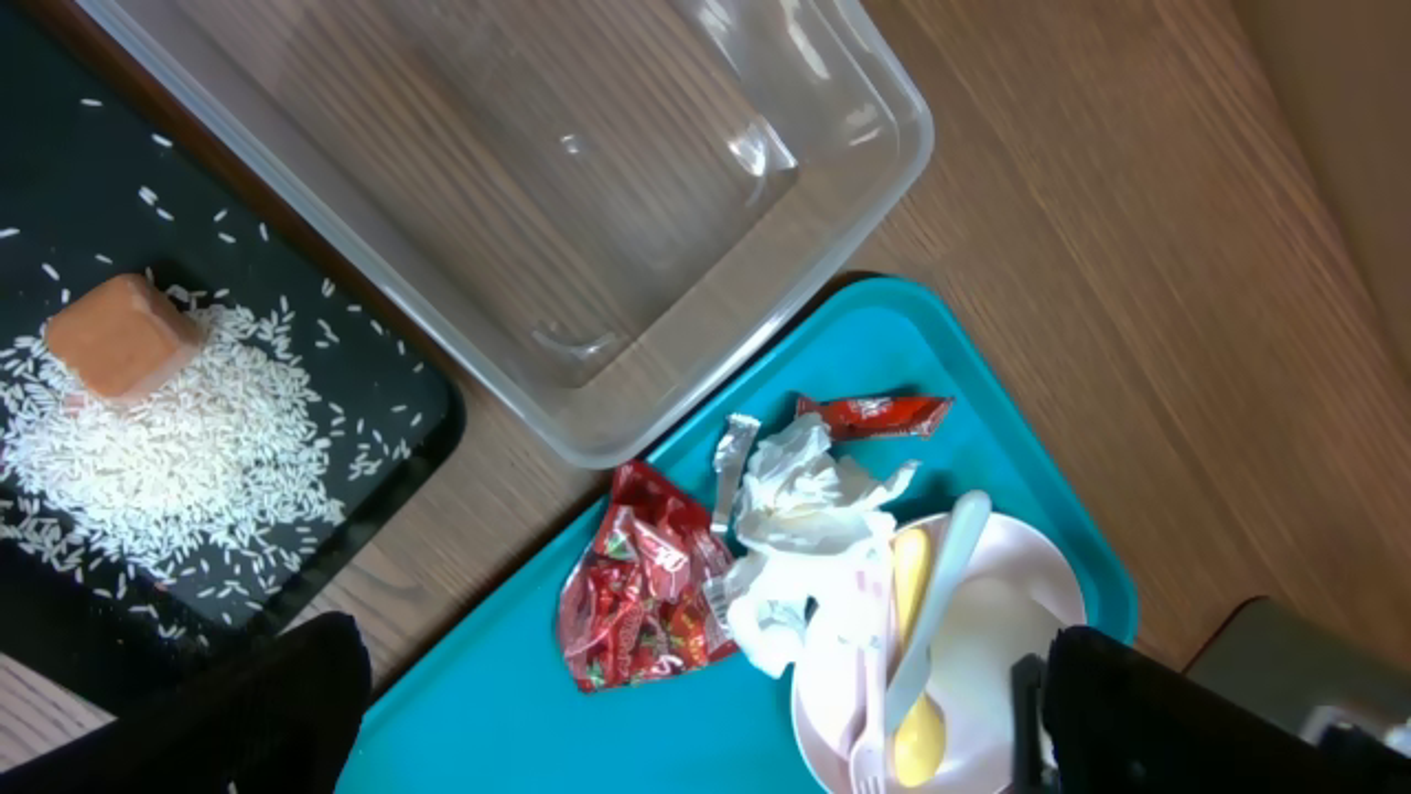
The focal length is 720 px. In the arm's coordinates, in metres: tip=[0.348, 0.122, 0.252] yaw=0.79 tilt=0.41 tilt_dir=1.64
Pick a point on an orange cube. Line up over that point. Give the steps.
Orange cube: pixel (122, 340)
Where the gripper would land: (574, 421)
Error right in the picture ≈ -0.165 m
Error up in the picture ≈ 0.027 m
Picture right, in the arm's axes = (cos(yaw), sin(yaw)) = (cos(0.79), sin(0.79)) = (0.704, 0.710)
Picture up, in the arm's axes = (-sin(yaw), cos(yaw)) = (-0.710, 0.704)
Move = error right × picture right + error up × picture up = -0.165 × (0.704, 0.710) + 0.027 × (-0.710, 0.704) = (-0.135, -0.098) m
Target = tip + move = (0.348, 0.122) + (-0.135, -0.098) = (0.213, 0.024) m
Length of the move = √((-0.135)² + (-0.098)²) = 0.167 m
Lined up before moving (within 0.02 m)? 0.167 ≥ 0.02, so no
